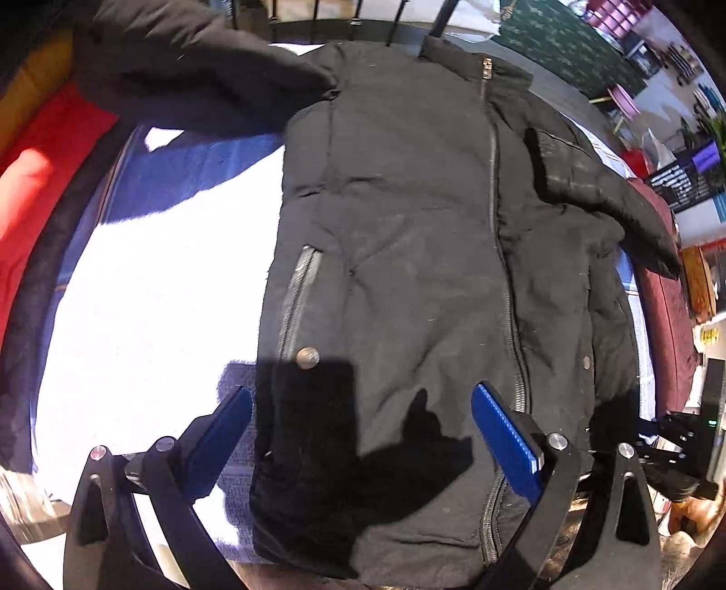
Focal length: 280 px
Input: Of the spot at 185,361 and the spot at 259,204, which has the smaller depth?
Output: The spot at 185,361.
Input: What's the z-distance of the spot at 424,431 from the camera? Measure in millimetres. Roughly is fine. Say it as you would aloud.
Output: One hundred sixty-seven millimetres.
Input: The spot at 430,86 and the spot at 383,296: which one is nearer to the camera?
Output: The spot at 383,296.
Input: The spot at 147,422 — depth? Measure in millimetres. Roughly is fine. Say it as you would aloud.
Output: One hundred sixty-two millimetres.
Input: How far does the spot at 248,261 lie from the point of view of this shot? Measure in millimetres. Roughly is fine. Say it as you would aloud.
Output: Two hundred six millimetres.
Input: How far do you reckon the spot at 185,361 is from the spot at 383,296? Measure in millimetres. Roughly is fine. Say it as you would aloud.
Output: One hundred fifty-seven millimetres.
